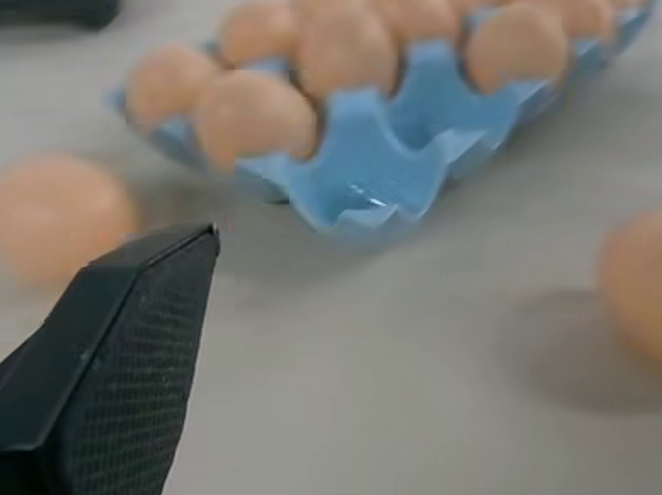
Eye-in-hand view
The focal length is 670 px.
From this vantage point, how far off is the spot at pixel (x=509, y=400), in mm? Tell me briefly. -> I'd say 169 mm.
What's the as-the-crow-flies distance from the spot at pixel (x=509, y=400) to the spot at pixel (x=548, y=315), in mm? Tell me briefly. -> ~33 mm
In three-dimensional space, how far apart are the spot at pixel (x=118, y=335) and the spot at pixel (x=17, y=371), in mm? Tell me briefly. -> Around 9 mm, point to point.
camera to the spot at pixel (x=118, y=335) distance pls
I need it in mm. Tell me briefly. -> Its depth is about 70 mm.
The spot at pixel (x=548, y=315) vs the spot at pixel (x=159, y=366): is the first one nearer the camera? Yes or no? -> No.
